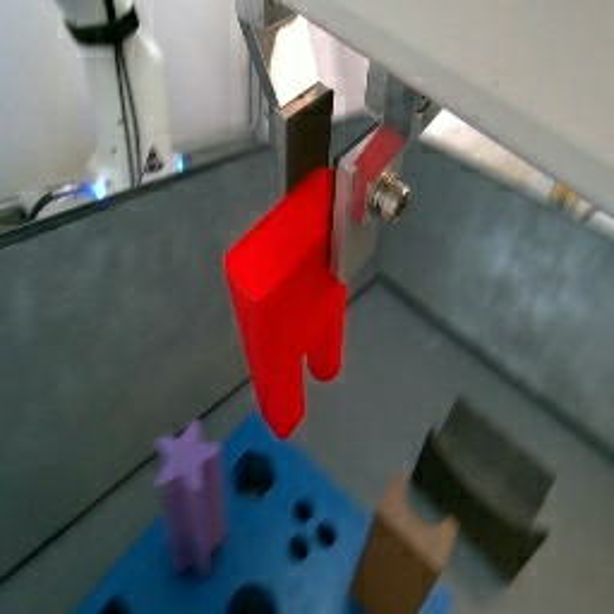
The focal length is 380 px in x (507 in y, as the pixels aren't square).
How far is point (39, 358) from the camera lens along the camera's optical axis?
358 millimetres

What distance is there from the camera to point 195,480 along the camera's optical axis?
0.245 metres

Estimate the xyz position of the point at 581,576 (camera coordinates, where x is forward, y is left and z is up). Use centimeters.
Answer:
(38.7, -29.3, -20.8)

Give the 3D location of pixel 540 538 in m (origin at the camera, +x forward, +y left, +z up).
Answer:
(0.334, -0.217, -0.155)

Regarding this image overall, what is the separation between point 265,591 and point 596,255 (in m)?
0.554

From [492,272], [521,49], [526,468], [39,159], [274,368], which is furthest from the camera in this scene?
[39,159]

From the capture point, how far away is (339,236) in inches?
5.00

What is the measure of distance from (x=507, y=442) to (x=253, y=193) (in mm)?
400

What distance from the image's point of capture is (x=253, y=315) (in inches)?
5.01

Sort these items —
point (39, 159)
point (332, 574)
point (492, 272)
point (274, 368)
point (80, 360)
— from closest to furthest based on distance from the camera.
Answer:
1. point (274, 368)
2. point (332, 574)
3. point (80, 360)
4. point (492, 272)
5. point (39, 159)

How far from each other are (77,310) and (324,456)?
294mm

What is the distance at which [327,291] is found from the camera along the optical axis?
0.505 feet

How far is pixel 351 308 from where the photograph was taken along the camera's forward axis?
61.4cm

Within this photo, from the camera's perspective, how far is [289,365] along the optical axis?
0.532ft

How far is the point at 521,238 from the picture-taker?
1.887 ft

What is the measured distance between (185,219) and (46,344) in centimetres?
18.1

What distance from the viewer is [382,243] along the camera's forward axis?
2.205 ft

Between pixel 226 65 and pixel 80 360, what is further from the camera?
pixel 226 65

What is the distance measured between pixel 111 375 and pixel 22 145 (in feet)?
1.950

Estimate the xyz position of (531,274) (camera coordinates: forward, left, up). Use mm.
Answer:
(560, -348, 40)

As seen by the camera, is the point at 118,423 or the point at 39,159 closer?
the point at 118,423

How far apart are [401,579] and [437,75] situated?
254mm

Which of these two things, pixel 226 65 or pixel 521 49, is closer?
pixel 521 49
